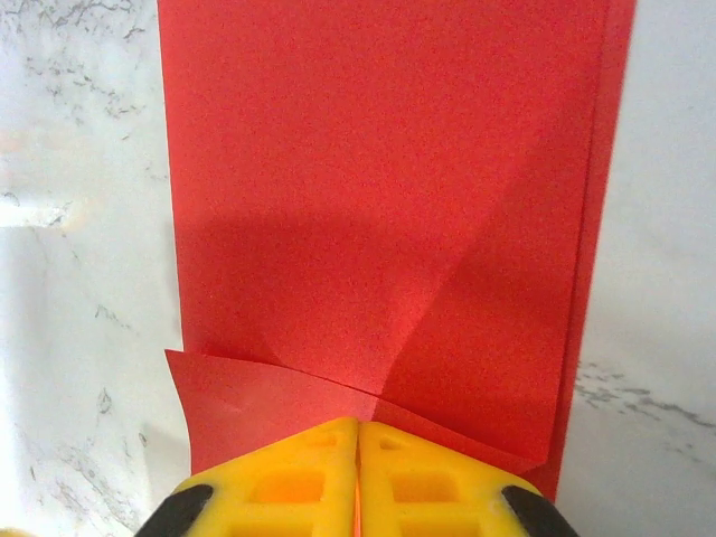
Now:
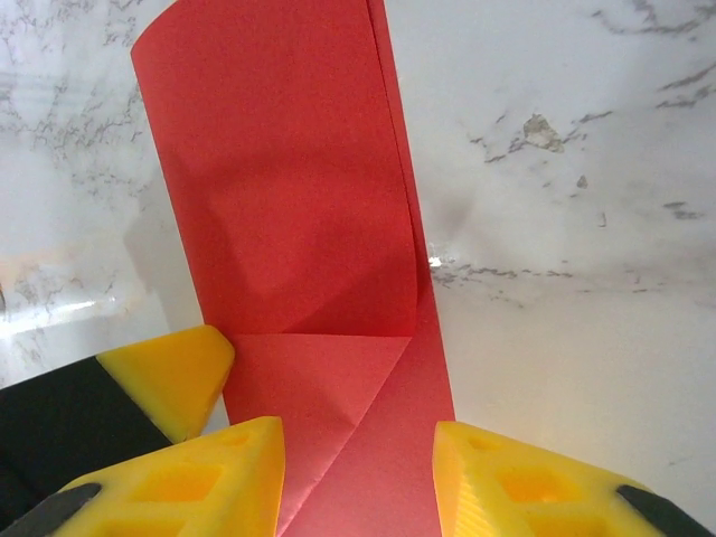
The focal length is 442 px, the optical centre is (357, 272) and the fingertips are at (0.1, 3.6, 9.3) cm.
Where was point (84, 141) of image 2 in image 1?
[52, 16]
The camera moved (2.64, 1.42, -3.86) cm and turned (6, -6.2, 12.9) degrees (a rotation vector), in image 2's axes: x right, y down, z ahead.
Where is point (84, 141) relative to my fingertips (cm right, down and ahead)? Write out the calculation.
In image 1: (52, 16)
Lens distortion: small
Without the rotation = (52, 16) rotated by (-6, 6.2, -12.9) degrees = (91, 149)
Parallax in y = 149 - 141 = 8 px, too small to triangulate
Depth by eye ≈ 19.5 cm
Right of the camera ≈ -12.2 cm
Down from the camera ≈ -5.8 cm
From the fingertips = (right, down, depth) - fingertips = (-12.2, -5.8, 19.5) - (0.1, 3.6, 9.3) = (-12.3, -9.4, 10.2) cm
Between the fingers? no
